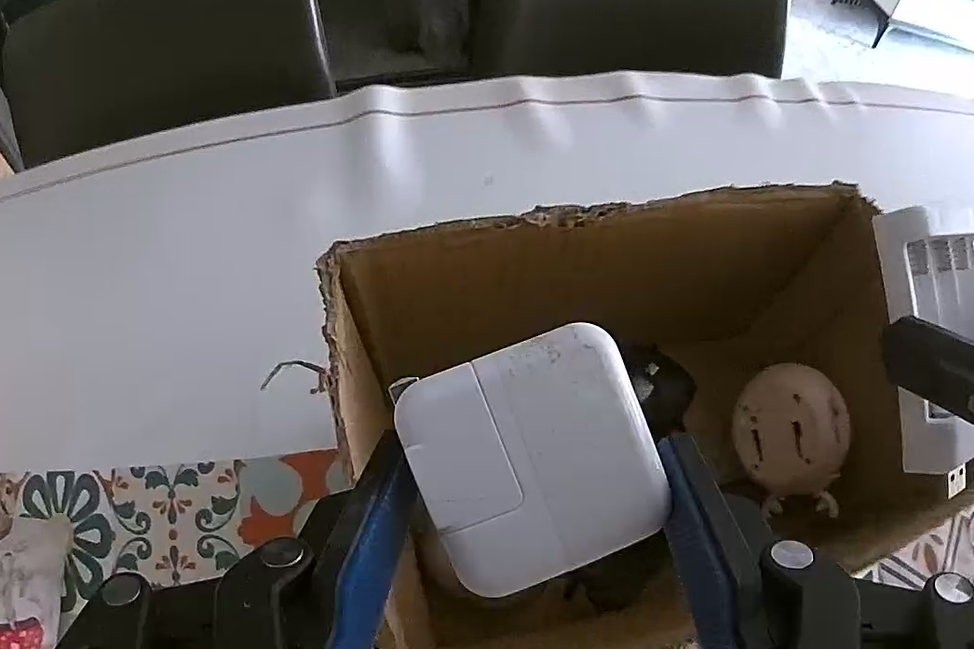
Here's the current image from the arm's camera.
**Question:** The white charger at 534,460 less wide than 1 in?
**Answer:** no

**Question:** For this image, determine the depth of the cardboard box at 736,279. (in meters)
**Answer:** 0.277 m

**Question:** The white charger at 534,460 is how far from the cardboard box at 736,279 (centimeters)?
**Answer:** 20.9 cm

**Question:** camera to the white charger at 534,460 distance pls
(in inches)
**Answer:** 3.9 in

